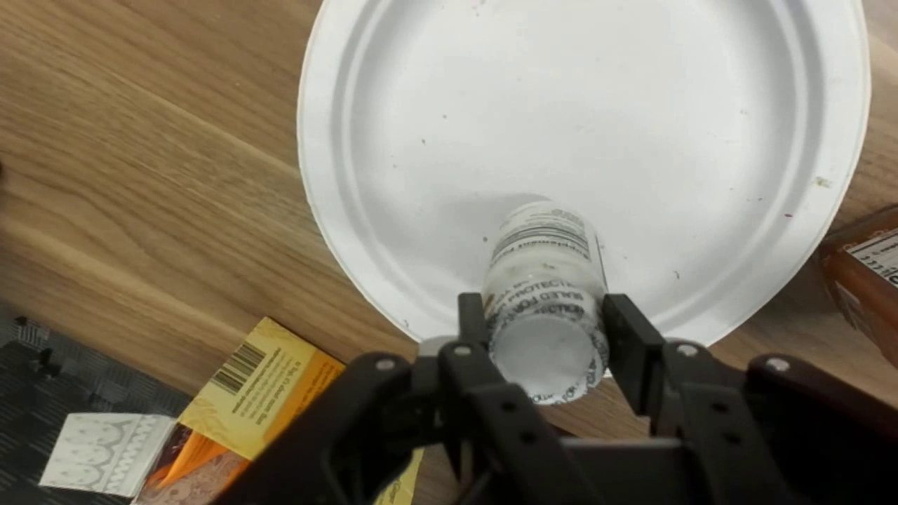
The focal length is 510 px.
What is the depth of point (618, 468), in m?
0.09
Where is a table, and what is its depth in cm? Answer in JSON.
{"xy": [175, 189], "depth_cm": 26.0}
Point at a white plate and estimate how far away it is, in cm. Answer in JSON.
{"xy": [596, 106], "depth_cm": 21.4}
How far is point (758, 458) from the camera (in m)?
0.08
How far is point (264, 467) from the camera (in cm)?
8.7
